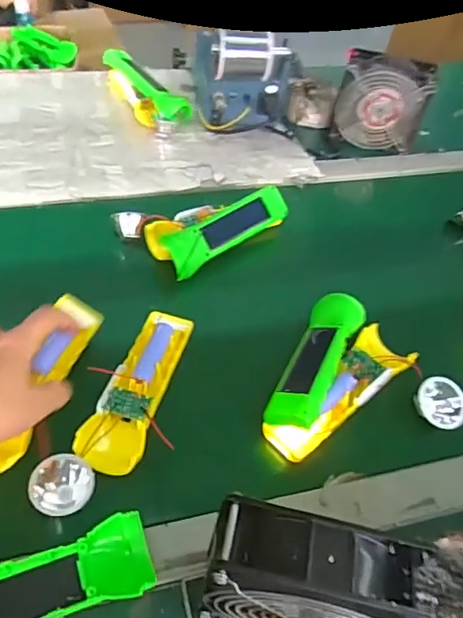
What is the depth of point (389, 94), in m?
0.718
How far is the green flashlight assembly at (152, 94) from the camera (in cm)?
77.8
